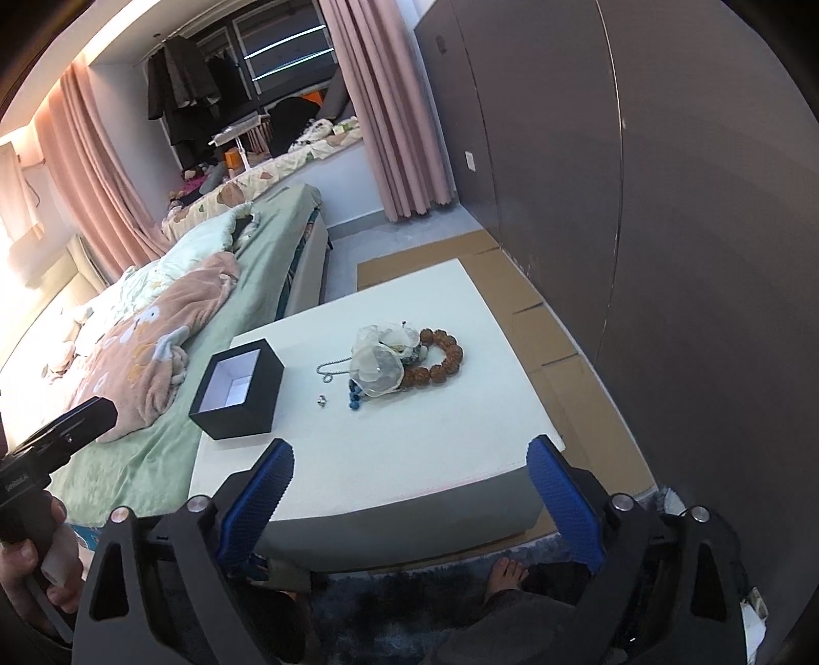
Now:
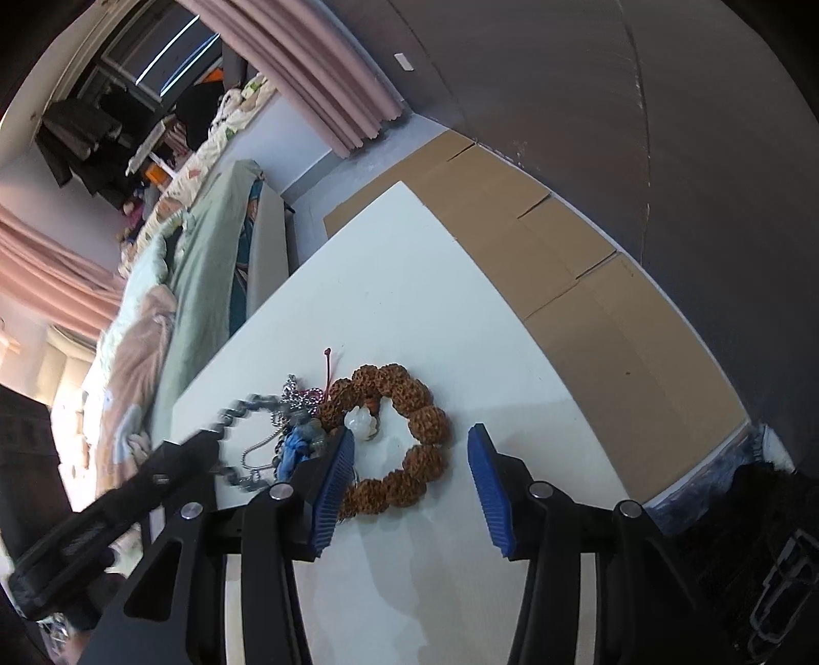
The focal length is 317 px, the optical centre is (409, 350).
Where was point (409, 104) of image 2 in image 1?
[459, 196]
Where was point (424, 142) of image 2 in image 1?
[459, 232]
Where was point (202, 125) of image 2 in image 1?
[287, 136]
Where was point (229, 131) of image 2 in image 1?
[310, 155]
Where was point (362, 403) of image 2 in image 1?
[420, 344]
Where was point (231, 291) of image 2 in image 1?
[283, 286]
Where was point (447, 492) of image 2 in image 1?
[455, 381]
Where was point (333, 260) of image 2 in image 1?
[409, 286]
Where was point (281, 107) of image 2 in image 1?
[358, 155]
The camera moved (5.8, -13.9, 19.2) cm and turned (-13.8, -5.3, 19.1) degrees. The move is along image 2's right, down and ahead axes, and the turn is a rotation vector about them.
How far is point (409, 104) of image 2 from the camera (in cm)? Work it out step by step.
In image 1: (459, 196)
Lens distortion: too large to triangulate
Estimated depth ~ 130.2 cm
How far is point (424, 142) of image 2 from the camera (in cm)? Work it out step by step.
In image 1: (459, 232)
Lens distortion: too large to triangulate
Estimated depth ~ 114.7 cm
